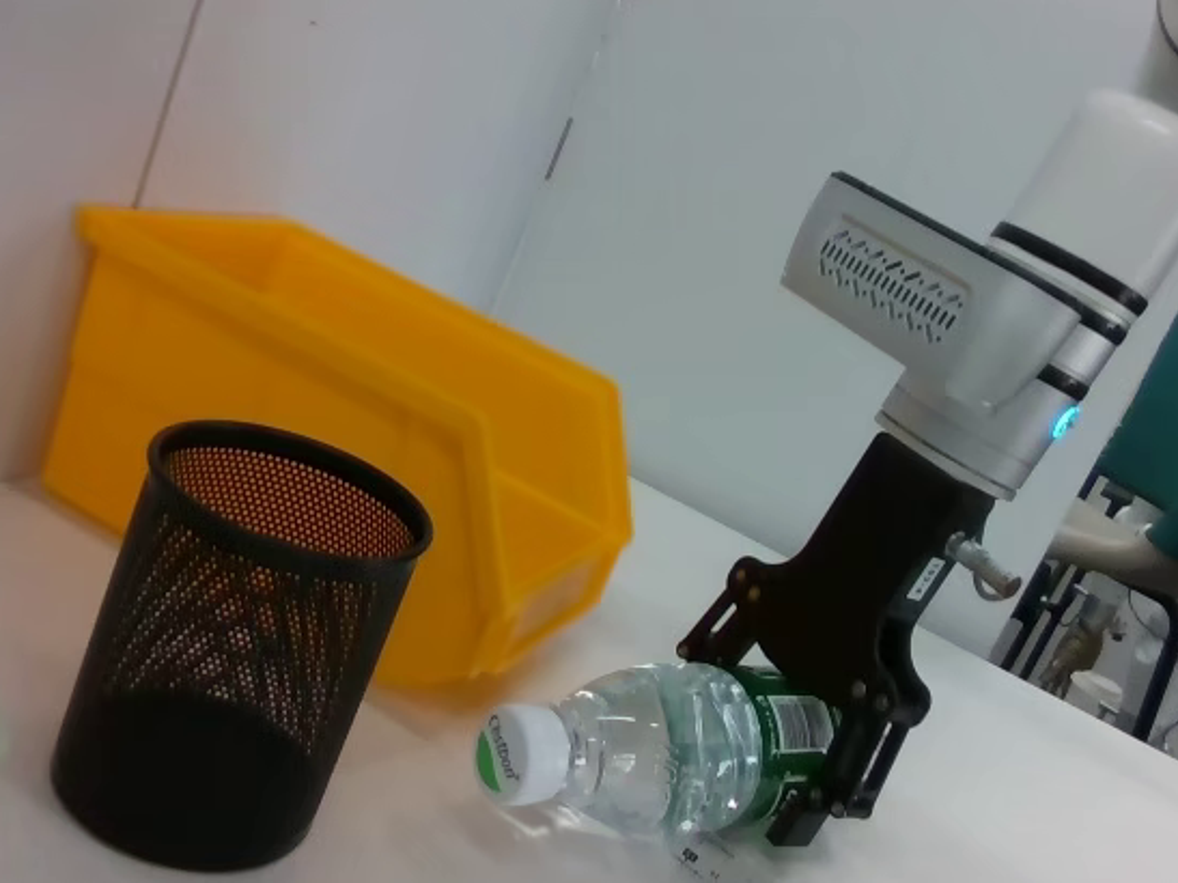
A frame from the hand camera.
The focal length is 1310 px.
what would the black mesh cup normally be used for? Holding pens and pencils
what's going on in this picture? A robot arm's black gripper is around a plastic bottle lying on a white table, with a black mesh cup and a yellow bin next to it.
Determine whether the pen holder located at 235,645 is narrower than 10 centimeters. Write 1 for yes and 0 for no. 1
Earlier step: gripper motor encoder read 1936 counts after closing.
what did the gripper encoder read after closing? It read 1936 counts.
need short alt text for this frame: Robot arm gripping a clear bottle on its side near a mesh cup and a yellow bin.
